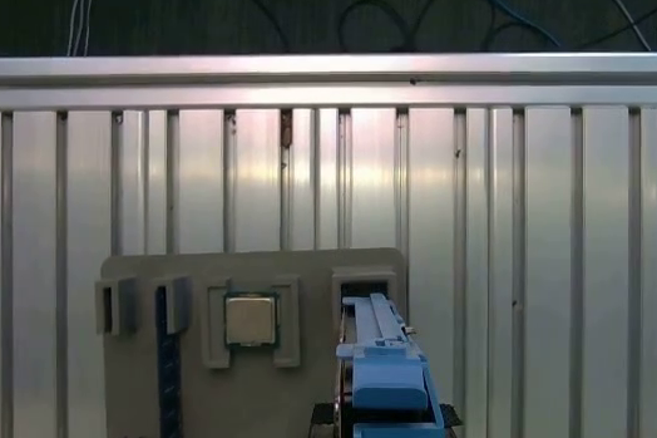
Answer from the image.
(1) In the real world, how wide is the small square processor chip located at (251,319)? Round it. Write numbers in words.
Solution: three centimetres
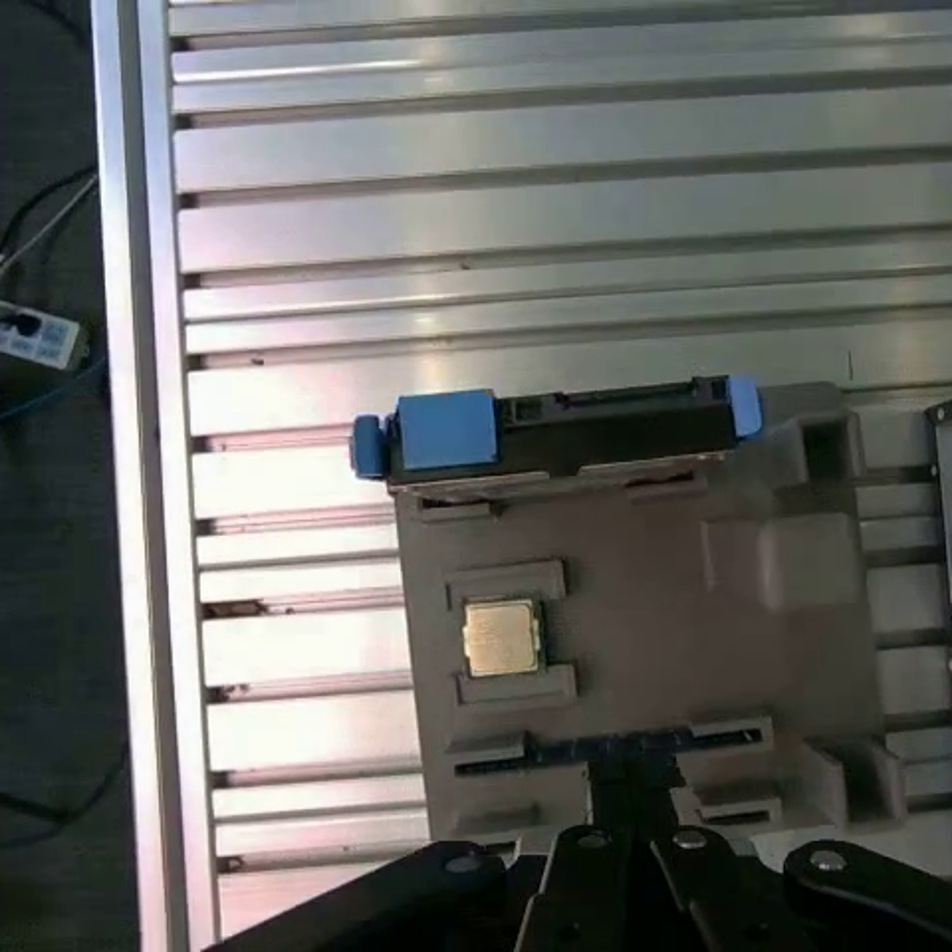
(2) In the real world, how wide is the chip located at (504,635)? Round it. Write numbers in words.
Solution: three centimetres
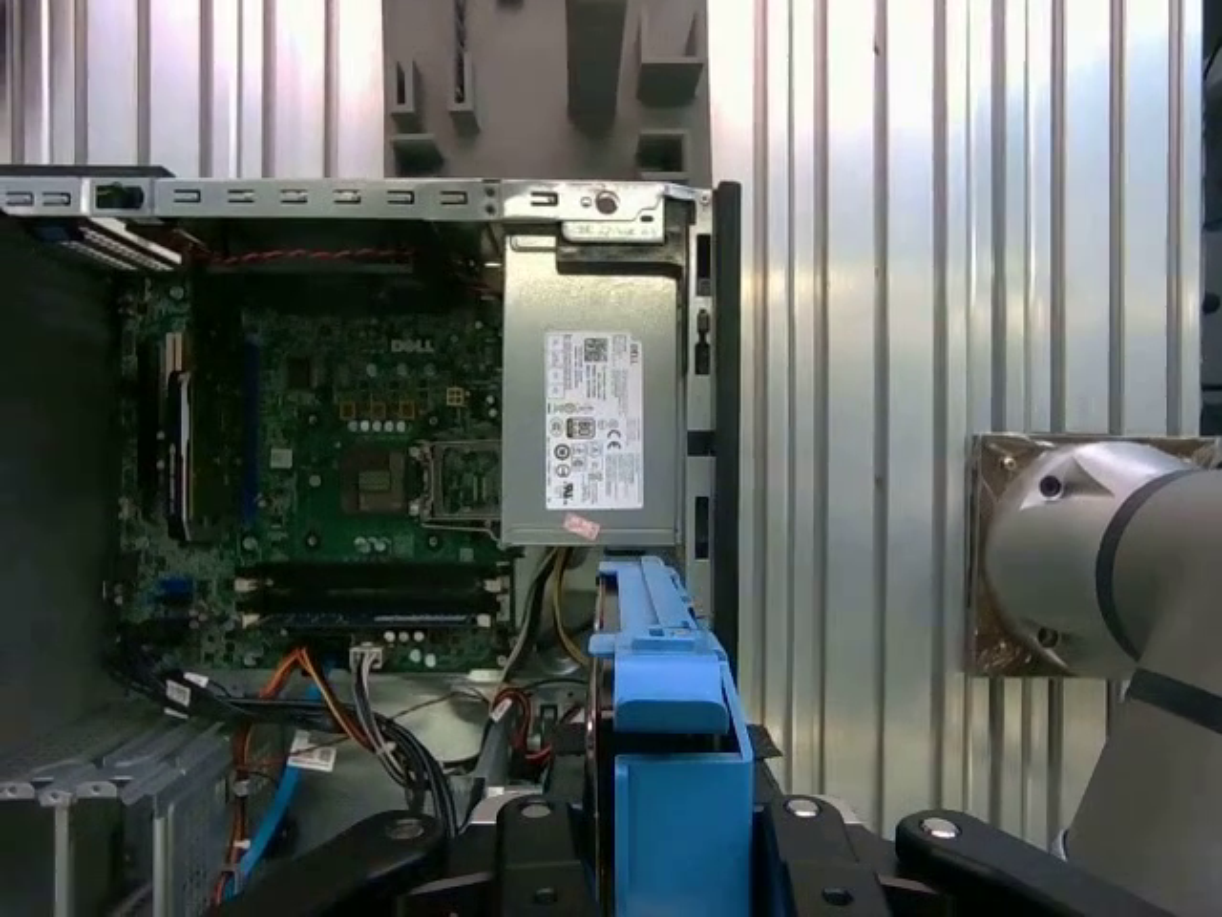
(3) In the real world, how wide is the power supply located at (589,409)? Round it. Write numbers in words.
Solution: eight centimetres
